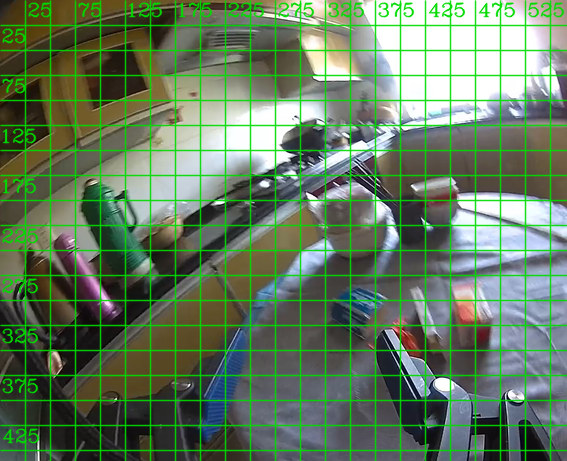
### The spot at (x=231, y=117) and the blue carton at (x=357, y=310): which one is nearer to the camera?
blue carton at (x=357, y=310)

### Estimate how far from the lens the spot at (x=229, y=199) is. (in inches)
32.3

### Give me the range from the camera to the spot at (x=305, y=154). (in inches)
52.1

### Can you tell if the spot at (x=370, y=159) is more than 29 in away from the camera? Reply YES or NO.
YES.

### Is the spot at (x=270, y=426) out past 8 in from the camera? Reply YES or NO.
YES.

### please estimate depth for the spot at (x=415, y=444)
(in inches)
7.5

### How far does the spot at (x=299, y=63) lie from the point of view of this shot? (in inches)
56.7

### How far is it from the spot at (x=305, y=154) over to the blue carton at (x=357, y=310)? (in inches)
41.8

